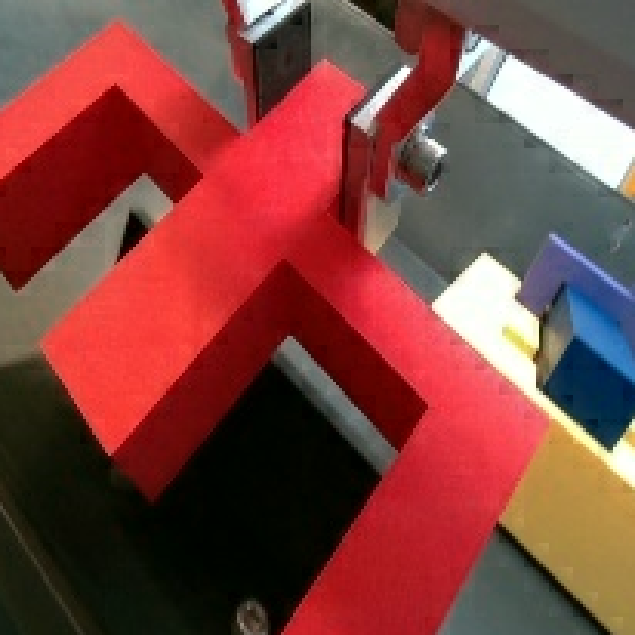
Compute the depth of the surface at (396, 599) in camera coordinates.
0.087 metres
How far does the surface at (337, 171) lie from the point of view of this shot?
0.127 metres
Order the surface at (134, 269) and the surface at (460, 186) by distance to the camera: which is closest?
The surface at (134, 269)
